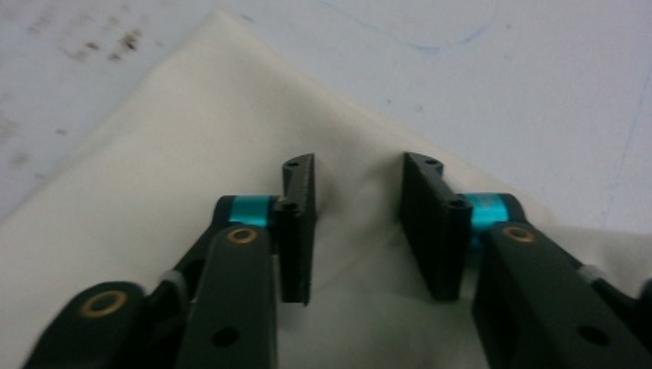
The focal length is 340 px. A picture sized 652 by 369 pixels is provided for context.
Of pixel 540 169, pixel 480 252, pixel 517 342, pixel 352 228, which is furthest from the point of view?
pixel 540 169

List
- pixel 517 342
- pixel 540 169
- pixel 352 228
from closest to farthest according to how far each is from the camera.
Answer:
pixel 517 342
pixel 352 228
pixel 540 169

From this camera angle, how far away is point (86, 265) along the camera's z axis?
88 millimetres

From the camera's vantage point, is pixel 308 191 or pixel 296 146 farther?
pixel 296 146

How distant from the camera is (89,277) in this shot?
0.287ft

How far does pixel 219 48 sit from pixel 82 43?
5.1 centimetres

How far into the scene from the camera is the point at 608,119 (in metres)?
0.138

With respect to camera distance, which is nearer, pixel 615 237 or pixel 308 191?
pixel 308 191

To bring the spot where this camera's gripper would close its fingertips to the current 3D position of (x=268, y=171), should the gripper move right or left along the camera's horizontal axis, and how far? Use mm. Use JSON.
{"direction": "left", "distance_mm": 27}

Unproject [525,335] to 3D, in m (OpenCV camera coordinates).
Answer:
(0.032, 0.024, 0.053)

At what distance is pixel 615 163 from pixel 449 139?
0.069 meters

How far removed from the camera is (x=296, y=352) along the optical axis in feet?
0.331

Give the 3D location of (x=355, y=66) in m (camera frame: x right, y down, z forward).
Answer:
(0.012, -0.047, 0.134)

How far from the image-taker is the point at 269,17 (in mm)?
137

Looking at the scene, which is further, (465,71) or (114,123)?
(465,71)

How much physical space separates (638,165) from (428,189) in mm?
111

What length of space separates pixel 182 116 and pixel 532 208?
0.435ft

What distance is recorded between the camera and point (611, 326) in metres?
0.049

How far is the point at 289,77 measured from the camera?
12.9 cm

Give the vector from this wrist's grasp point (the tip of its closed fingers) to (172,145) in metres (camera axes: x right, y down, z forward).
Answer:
(-0.062, -0.020, 0.005)

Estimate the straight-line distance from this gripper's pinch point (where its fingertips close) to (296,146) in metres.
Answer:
0.027

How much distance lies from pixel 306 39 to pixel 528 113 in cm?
9.5

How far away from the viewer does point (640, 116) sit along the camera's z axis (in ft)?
0.458

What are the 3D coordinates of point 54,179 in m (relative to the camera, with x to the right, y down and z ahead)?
(-0.090, -0.002, 0.110)

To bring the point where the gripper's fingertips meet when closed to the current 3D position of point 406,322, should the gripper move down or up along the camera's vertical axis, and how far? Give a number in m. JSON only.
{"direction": "down", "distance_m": 0.038}

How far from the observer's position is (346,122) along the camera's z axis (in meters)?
0.112

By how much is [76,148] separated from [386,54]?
0.394 ft
